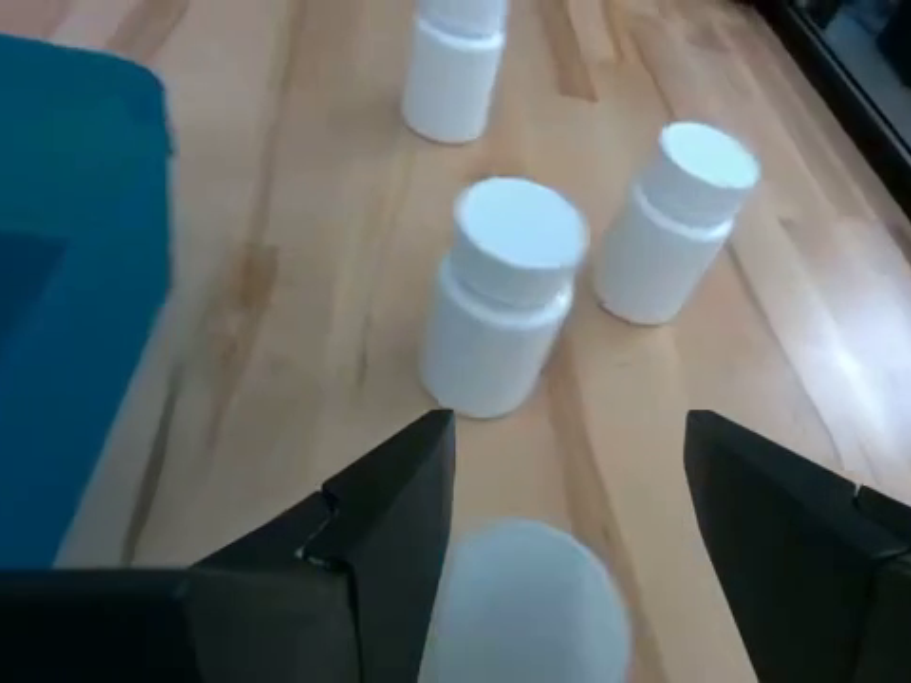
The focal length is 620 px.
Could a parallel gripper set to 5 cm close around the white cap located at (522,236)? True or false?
True.
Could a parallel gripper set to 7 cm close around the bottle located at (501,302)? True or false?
True.
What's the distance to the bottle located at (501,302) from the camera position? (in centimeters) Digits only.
16.4
